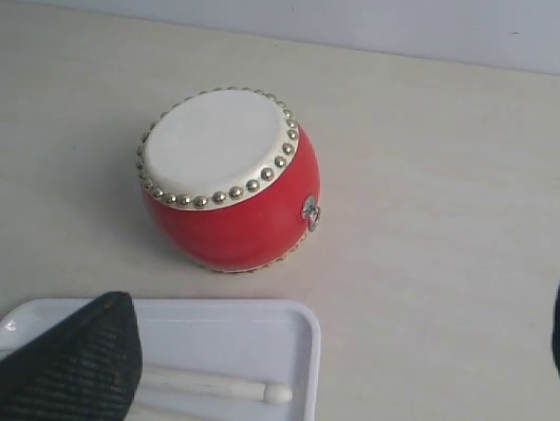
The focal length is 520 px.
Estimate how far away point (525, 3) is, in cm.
50.8
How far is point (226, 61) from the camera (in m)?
0.64
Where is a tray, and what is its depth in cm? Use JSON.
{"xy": [264, 340], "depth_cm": 39.3}
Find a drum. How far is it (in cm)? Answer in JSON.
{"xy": [228, 171], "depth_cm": 36.5}
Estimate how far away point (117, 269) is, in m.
0.45
